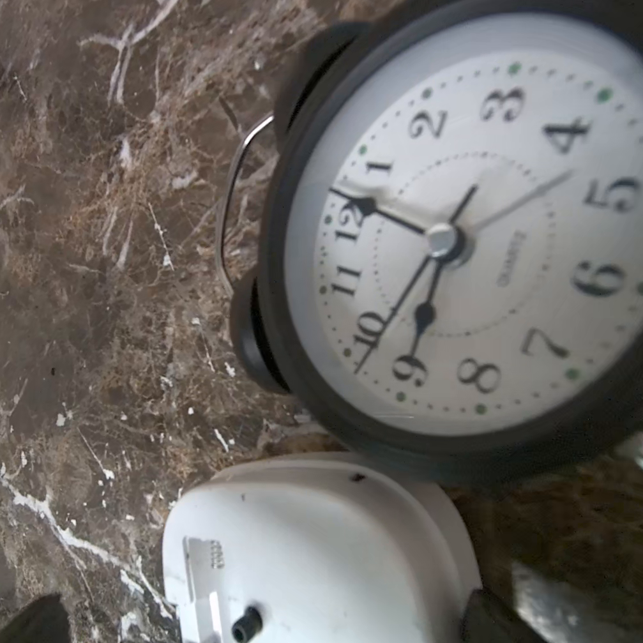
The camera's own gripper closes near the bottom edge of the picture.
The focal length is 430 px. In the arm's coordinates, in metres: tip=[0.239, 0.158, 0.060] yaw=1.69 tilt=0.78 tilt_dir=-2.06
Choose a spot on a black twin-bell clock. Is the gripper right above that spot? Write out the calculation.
Black twin-bell clock: pixel (508, 238)
Spot straight below the gripper: (300, 590)
Error right in the image ~ 0.042 m
Error up in the image ~ 0.074 m
Image right, in the arm's axes = (cos(yaw), sin(yaw)) = (cos(1.69), sin(1.69)) = (-0.119, 0.993)
Image up, in the arm's axes = (-sin(yaw), cos(yaw)) = (-0.993, -0.119)
Move = error right * image right + error up * image up = 0.042 * (-0.119, 0.993) + 0.074 * (-0.993, -0.119) = (-0.078, 0.033) m
Target = tip + move = (0.239, 0.158) + (-0.078, 0.033) = (0.161, 0.191) m
Distance to move = sqrt((-0.078)**2 + 0.033**2) = 0.085 m
Lined up (within 0.02 m)? 0.085 >= 0.02, so no
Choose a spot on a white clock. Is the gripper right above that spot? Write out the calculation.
White clock: pixel (322, 589)
Spot straight below the gripper: (300, 590)
Error right in the image ~ 0.006 m
Error up in the image ~ 0.002 m
Image right, in the arm's axes = (cos(yaw), sin(yaw)) = (cos(1.69), sin(1.69)) = (-0.119, 0.993)
Image up, in the arm's axes = (-sin(yaw), cos(yaw)) = (-0.993, -0.119)
Move = error right * image right + error up * image up = 0.006 * (-0.119, 0.993) + 0.002 * (-0.993, -0.119) = (-0.003, 0.006) m
Target = tip + move = (0.239, 0.158) + (-0.003, 0.006) = (0.236, 0.164) m
Distance to move = sqrt((-0.003)**2 + 0.006**2) = 0.007 m
Lined up (within 0.02 m)? 0.007 < 0.02, so yes
